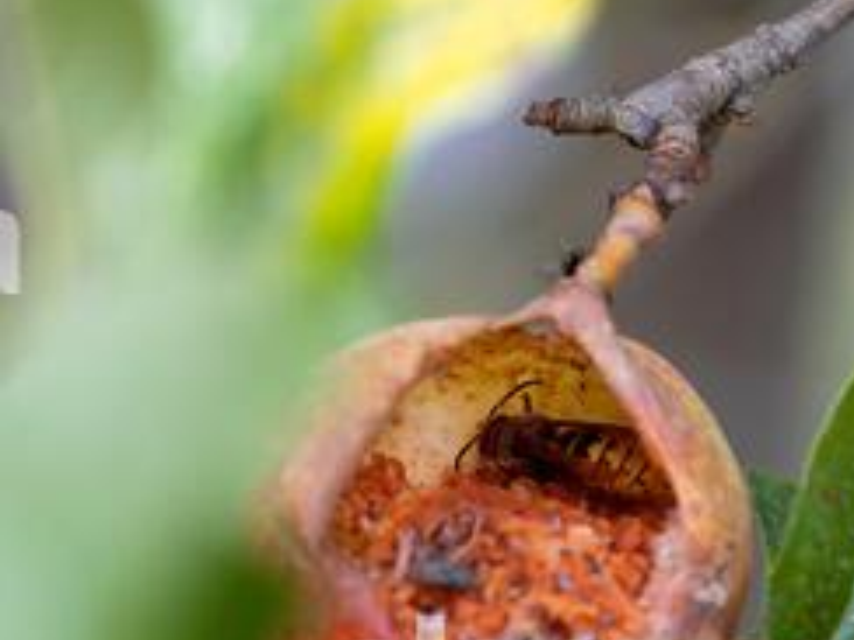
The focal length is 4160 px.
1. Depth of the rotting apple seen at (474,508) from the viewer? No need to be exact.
0.58m
